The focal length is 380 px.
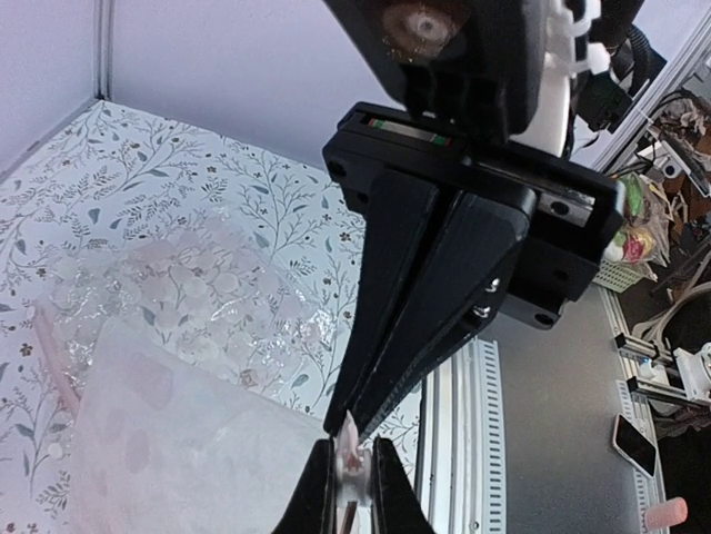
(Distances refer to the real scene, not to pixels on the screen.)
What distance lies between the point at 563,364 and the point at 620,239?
333mm

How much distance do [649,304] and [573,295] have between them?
10.340 ft

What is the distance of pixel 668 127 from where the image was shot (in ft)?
1.698

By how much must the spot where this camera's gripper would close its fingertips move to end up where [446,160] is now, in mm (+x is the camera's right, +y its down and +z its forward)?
(28, -82, 14)

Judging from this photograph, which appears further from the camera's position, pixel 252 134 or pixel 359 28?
pixel 252 134

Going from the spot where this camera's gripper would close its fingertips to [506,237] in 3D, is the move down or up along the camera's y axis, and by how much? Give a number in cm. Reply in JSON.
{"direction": "up", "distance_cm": 5.8}

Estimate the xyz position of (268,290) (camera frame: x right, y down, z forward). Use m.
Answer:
(-0.108, 0.037, 0.482)

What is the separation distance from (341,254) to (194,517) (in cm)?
40.6

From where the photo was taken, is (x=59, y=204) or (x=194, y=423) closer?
(x=194, y=423)

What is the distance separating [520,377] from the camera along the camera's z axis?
1.758ft

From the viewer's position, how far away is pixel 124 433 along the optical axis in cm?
31.0

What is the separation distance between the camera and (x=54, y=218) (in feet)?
1.382

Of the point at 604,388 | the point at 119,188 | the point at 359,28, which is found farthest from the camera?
the point at 604,388

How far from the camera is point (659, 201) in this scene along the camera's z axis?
67.1 cm

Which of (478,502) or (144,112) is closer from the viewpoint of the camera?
(478,502)

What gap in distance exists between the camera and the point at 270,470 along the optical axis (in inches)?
13.59

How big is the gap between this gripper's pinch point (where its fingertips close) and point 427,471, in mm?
372

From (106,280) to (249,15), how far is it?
0.482m

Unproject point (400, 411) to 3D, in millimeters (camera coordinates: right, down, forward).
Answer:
(60, 183, 439)

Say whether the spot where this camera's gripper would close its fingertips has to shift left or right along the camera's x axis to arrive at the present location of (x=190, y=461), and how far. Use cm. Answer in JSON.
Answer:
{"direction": "left", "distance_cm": 16.2}

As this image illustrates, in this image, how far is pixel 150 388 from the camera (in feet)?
1.148

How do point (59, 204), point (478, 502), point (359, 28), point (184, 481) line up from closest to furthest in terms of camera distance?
point (359, 28), point (184, 481), point (478, 502), point (59, 204)

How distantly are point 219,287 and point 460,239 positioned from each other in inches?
16.16

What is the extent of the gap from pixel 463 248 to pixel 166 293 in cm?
41.8

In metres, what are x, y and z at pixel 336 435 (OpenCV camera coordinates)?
(-0.004, 0.048, 0.099)

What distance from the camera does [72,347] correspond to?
334 mm

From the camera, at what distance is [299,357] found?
441 mm
